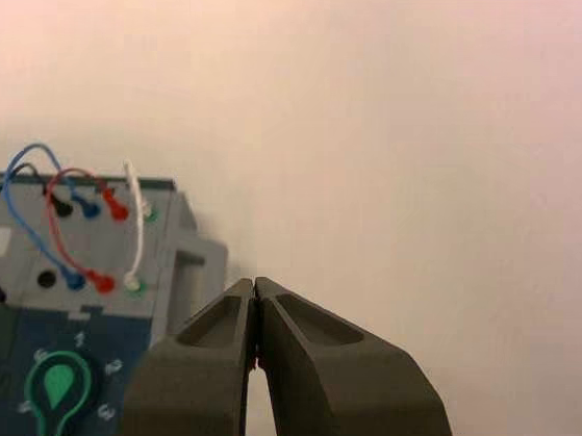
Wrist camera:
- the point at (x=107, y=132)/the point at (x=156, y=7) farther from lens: the point at (x=156, y=7)
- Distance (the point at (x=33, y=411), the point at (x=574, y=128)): 20.9 in
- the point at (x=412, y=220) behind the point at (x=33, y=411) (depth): 6.2 in
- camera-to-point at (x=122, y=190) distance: 13.1 in
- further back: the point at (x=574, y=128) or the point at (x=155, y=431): the point at (x=574, y=128)
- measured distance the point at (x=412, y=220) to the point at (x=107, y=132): 12.4 in
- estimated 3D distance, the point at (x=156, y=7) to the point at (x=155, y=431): 21.5 in
